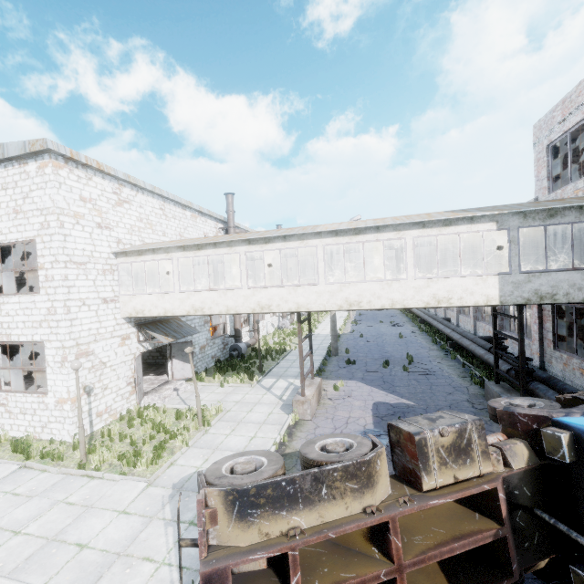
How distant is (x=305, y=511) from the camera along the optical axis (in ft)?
13.2

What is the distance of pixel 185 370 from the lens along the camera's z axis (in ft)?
56.5

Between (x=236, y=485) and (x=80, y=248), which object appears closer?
(x=236, y=485)

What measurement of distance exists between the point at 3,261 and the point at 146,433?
947 inches

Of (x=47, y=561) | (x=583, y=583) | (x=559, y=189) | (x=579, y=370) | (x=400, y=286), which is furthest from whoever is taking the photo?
(x=559, y=189)

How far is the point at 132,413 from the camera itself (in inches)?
534

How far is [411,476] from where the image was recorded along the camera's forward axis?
4.82 metres

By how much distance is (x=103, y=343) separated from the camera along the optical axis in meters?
12.7

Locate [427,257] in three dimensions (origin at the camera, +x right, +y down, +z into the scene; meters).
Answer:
(18.32, -4.63, 39.47)

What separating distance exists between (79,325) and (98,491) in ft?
20.4

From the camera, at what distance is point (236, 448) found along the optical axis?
1015 centimetres

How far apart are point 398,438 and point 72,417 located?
39.9 feet

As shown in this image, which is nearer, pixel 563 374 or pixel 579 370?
pixel 579 370

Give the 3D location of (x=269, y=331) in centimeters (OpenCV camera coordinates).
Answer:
(-258, 459, 3375)

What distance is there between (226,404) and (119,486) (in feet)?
19.4

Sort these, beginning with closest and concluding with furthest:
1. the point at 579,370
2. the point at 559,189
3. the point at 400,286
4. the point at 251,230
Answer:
the point at 400,286 → the point at 579,370 → the point at 559,189 → the point at 251,230

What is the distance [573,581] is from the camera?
4727mm

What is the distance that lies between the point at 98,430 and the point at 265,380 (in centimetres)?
835

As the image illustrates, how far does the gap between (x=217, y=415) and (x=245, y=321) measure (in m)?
16.5

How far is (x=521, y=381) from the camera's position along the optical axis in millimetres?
10297

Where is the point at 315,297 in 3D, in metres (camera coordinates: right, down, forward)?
(0.90, 0.23, 11.30)

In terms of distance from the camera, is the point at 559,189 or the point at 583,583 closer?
the point at 583,583

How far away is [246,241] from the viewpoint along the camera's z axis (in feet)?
39.1
